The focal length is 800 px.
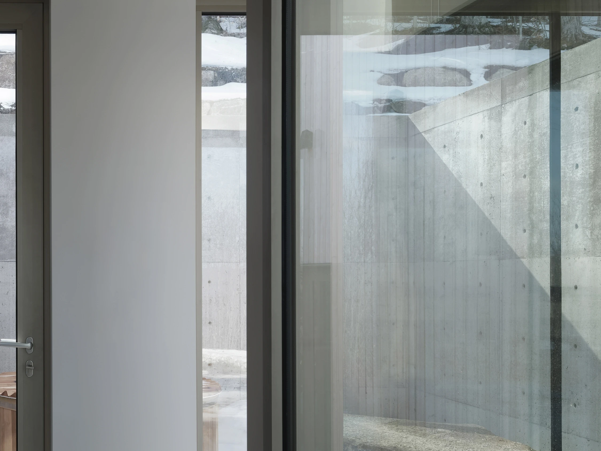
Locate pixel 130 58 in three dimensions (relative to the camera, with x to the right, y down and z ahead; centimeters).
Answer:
(-63, -62, 307)

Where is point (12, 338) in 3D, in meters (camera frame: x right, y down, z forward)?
(-1.13, 0.45, 3.18)

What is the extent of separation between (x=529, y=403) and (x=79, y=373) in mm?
2688

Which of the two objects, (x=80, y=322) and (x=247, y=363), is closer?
(x=247, y=363)

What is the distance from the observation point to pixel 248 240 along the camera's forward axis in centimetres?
172

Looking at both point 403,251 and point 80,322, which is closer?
point 403,251

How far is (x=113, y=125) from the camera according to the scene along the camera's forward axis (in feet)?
9.99

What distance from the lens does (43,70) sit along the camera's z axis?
127 inches

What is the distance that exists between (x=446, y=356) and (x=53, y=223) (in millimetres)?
2583

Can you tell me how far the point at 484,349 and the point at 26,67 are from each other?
9.81 ft

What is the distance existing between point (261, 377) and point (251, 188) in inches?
15.9

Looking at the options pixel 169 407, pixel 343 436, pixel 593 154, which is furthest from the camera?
pixel 169 407

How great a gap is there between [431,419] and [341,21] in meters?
0.58

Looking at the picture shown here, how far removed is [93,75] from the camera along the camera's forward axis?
3.06 m

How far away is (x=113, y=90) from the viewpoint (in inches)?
120

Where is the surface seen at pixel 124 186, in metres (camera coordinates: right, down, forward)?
(-0.65, -0.14, 3.03)

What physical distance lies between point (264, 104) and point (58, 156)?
61.5 inches

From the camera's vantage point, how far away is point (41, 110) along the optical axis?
3.21 m

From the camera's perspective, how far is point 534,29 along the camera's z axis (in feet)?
1.69

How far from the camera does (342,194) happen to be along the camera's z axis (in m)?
1.04

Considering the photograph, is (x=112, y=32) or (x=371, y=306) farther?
(x=112, y=32)

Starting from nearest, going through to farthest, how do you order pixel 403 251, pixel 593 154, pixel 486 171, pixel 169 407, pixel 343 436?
pixel 593 154 → pixel 486 171 → pixel 403 251 → pixel 343 436 → pixel 169 407

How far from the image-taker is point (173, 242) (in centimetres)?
301
